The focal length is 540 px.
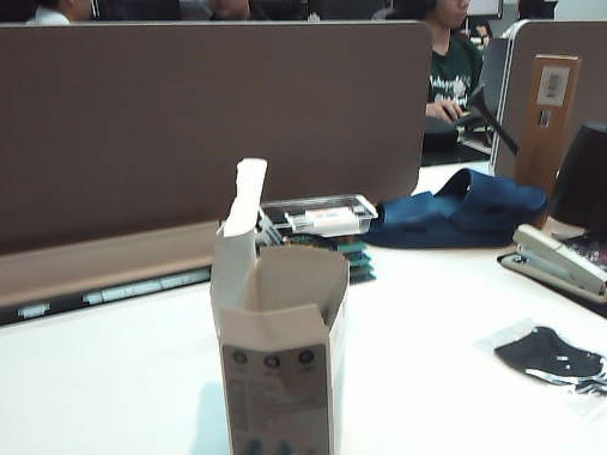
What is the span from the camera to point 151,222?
2.806 feet

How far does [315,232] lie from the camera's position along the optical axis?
0.800 meters

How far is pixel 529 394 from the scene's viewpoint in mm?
559

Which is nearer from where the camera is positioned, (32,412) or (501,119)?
(32,412)

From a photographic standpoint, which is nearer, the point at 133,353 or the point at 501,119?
the point at 133,353

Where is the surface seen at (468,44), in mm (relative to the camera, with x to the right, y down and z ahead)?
(697, -770, 2305)

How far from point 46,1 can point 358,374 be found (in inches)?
74.17

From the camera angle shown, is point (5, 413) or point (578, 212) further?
point (578, 212)

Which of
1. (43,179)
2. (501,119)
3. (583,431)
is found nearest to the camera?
(583,431)

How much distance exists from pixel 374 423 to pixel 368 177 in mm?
564

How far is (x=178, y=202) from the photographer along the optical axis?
33.99 inches

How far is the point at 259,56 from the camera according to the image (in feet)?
2.736

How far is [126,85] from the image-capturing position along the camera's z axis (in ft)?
2.513

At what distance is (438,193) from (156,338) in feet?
1.757

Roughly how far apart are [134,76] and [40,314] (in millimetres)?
342

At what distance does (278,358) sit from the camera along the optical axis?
0.365 meters

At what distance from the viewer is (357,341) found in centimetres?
64.8

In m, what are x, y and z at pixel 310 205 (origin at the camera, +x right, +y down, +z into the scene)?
(0.012, -0.036, 0.872)

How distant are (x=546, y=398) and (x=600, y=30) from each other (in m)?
0.846

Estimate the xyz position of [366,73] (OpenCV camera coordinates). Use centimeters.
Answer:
(10.8, -26.0, 92.6)

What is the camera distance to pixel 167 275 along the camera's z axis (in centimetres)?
81.0

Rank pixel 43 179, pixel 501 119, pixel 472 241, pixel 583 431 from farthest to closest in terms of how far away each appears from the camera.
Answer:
pixel 501 119
pixel 472 241
pixel 43 179
pixel 583 431

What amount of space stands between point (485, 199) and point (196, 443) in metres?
0.589
